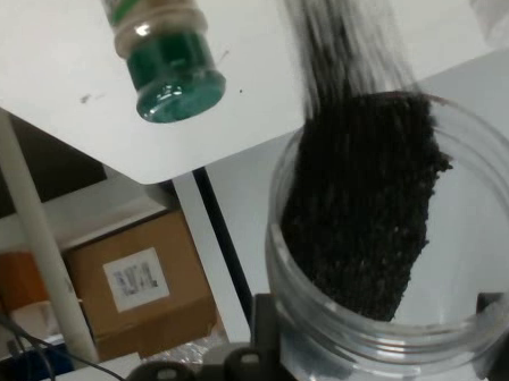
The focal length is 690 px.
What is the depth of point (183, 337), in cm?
126.2
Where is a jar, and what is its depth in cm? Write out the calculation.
Location: (156, 18)
Endpoints: (117, 52), (206, 24)
Size in pixels = sqrt((206 - 117)^2 + (52 - 24)^2) = 93 px
Physical size: about 3.6 cm
Depth = focal length * physical size / size in pixels = 690 * 3.6 / 93 = 26.7 cm
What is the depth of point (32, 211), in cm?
106.3
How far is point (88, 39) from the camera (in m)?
0.403
